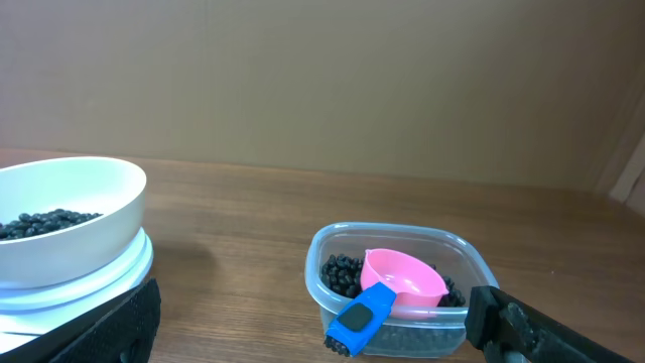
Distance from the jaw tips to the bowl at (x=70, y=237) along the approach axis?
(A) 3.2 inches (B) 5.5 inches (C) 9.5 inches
(B)

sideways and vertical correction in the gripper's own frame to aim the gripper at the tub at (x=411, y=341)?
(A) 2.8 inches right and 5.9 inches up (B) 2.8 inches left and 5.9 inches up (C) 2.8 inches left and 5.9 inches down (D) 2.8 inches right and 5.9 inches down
(D)

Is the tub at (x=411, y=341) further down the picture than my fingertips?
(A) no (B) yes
(B)

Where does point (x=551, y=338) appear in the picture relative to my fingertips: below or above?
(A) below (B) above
(A)

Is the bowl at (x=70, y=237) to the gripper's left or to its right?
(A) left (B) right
(A)

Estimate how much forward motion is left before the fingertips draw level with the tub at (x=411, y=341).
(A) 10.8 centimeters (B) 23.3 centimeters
(A)

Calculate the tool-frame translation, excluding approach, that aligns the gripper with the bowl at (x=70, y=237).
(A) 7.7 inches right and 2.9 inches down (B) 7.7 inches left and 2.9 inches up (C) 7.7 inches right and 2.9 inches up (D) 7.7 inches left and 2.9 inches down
(D)

